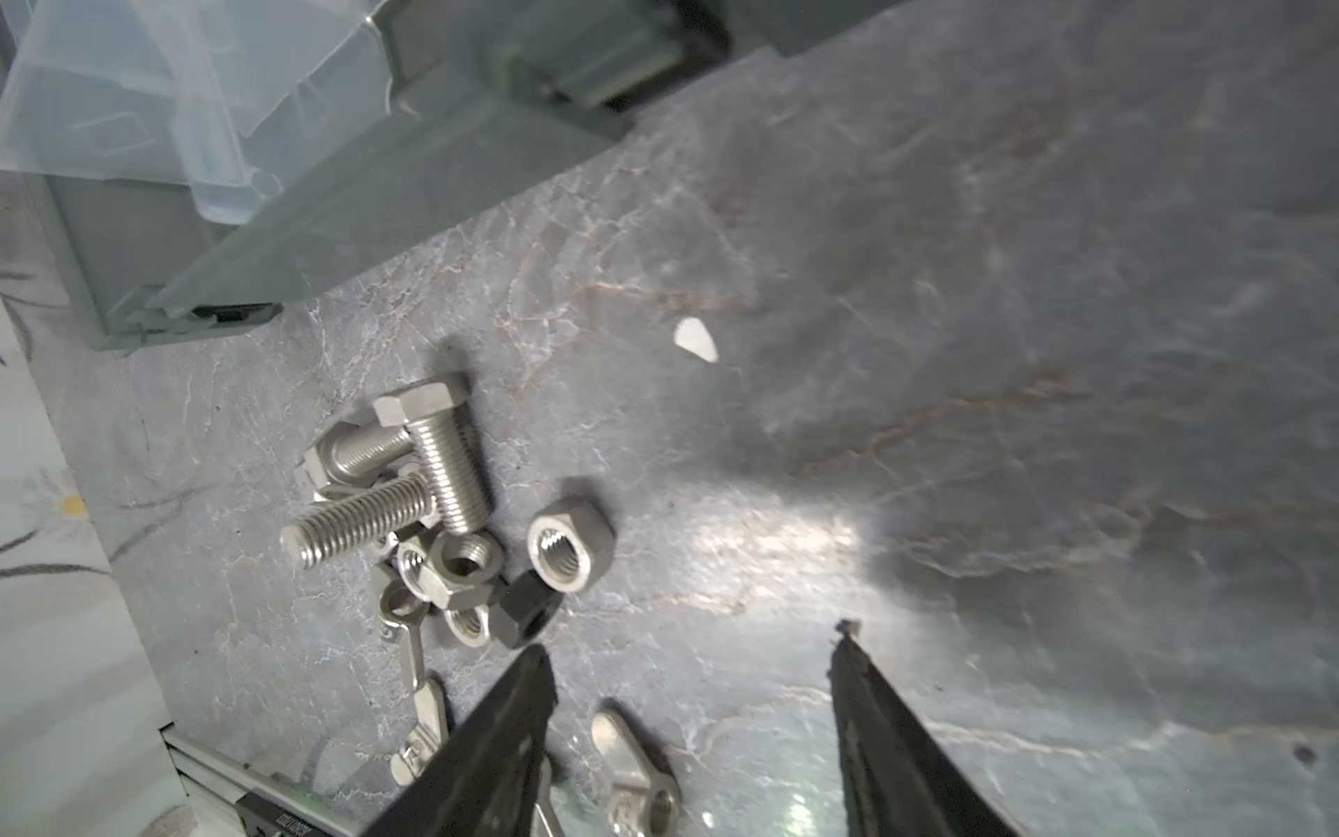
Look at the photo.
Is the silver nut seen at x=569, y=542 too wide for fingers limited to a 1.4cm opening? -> yes
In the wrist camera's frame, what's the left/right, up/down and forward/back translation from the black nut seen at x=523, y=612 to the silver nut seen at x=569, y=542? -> right by 1.3cm, then up by 1.9cm, then forward by 0.4cm
